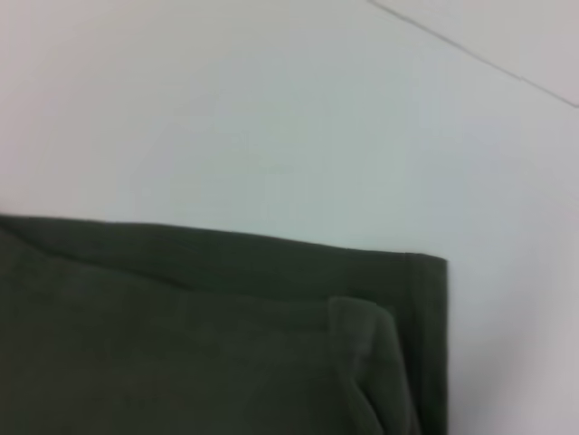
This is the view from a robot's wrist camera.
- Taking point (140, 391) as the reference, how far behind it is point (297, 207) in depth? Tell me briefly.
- Point (297, 207) sits 51 mm further back.
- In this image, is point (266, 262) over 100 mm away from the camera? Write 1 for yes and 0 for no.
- 1
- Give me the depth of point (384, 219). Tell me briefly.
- Close to 281 mm.
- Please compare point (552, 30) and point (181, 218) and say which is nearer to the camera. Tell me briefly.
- That's point (181, 218).
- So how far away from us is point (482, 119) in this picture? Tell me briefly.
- I'd estimate 308 mm.
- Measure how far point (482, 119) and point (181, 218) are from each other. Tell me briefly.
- Estimated: 174 mm.
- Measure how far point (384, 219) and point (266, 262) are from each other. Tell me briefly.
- That's roughly 67 mm.
